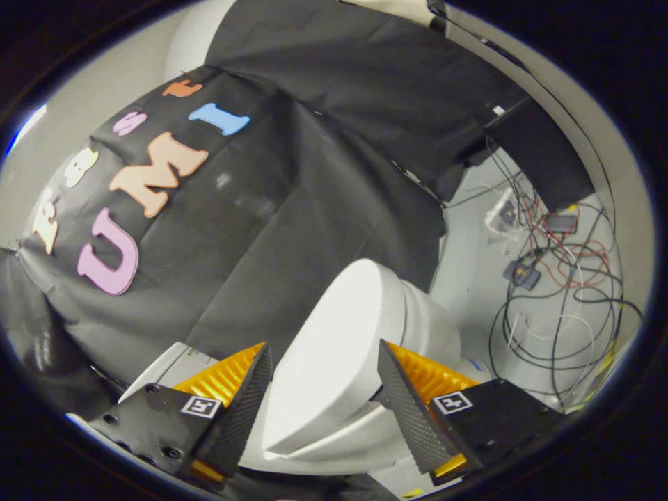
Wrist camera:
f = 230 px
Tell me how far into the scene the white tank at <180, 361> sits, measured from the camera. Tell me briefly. 35.9 centimetres from the camera.
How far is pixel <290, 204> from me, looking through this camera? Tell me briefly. Roughly 77.8 centimetres.
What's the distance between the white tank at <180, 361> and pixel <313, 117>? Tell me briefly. Around 113.5 centimetres, point to point.
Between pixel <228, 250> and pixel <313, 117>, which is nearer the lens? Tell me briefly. Pixel <228, 250>, by the look of it.
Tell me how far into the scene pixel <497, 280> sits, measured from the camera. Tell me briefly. 51.8 centimetres from the camera.
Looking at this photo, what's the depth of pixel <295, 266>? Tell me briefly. Pixel <295, 266> sits about 73.2 centimetres away.
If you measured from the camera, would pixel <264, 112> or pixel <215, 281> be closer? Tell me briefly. That's pixel <215, 281>.
